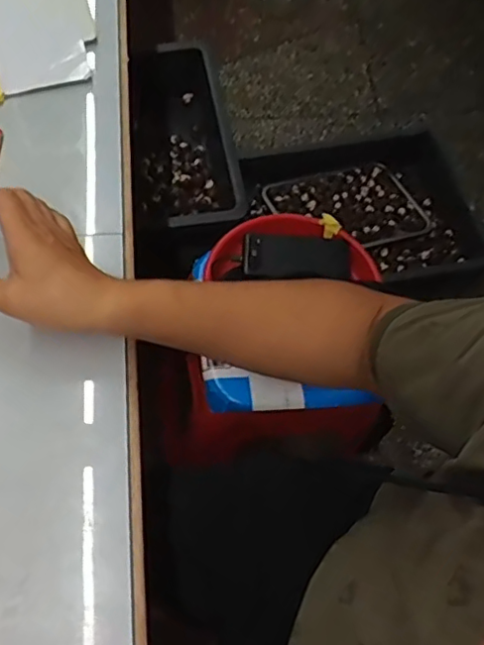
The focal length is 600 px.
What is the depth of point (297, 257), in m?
0.873
